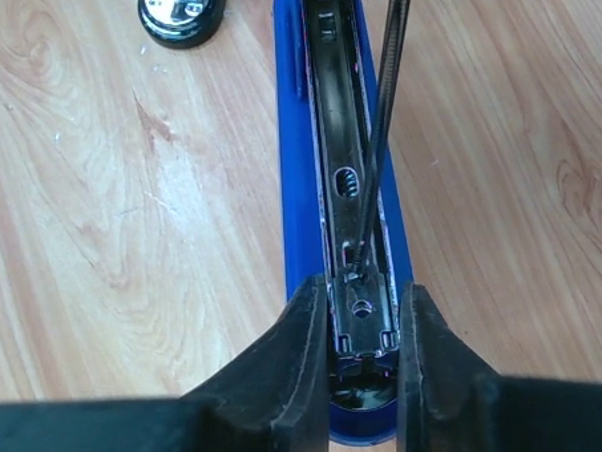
- Find the depth of the blue stapler located at (299, 181). Use centimetres.
- About 15.0 centimeters
- Find the depth of the surface at (473, 322). Use centimetres.
- About 22.8 centimeters
- Find the depth of the surface at (601, 124). Use centimetres.
- About 23.0 centimeters
- Find the depth of the surface at (29, 352). Use centimetres.
- About 25.4 centimeters
- Find the depth of the surface at (447, 130). Use centimetres.
- About 23.9 centimeters
- Find the depth of the surface at (297, 156). Use centimetres.
- About 15.2 centimeters
- depth of the surface at (214, 49)
Use centimetres.
- About 25.8 centimeters
- What's the camera depth reading for the surface at (233, 11) (centimetres)?
- About 25.9 centimeters
